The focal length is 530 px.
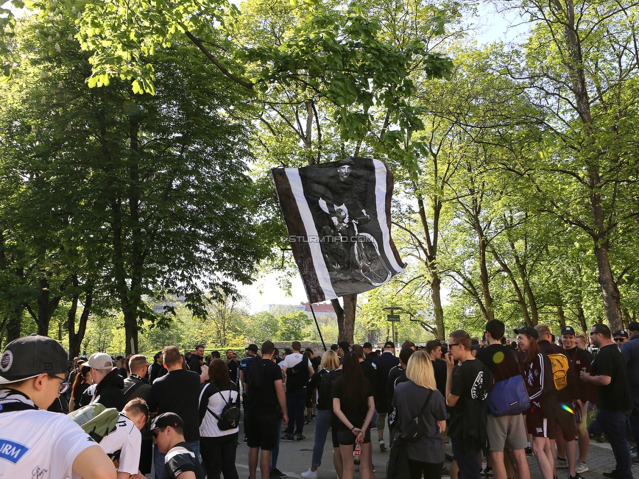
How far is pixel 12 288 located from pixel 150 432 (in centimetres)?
1993

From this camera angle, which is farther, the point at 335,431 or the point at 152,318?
the point at 152,318

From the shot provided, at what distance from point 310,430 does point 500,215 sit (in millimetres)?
20182

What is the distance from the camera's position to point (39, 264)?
685 inches

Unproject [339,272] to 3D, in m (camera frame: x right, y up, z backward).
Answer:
(0.23, -0.39, -6.30)

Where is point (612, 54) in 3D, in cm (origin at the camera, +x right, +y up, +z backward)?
(1012, 641, -1822)

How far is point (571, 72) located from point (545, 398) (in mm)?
12669

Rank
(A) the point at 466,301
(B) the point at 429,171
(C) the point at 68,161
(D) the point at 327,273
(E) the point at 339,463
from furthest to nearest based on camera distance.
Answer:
1. (A) the point at 466,301
2. (B) the point at 429,171
3. (C) the point at 68,161
4. (E) the point at 339,463
5. (D) the point at 327,273

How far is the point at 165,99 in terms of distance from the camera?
673 inches

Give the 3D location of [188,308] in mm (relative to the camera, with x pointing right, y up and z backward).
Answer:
(-4497, -2383, -18384)

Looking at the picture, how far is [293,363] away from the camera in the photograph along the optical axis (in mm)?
11244

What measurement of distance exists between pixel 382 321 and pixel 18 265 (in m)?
21.8

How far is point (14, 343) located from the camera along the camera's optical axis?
2.40 metres

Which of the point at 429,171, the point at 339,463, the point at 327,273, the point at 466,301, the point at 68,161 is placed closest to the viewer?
the point at 327,273

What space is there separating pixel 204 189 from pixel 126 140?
113 inches

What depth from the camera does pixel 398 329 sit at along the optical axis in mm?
44684

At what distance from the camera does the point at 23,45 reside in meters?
16.7

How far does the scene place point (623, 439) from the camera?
7059mm

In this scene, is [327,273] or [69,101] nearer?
[327,273]

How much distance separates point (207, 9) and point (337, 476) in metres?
7.43

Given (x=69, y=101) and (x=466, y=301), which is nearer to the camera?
(x=69, y=101)

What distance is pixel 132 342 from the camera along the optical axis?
1609cm

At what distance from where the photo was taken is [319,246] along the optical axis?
20.6ft
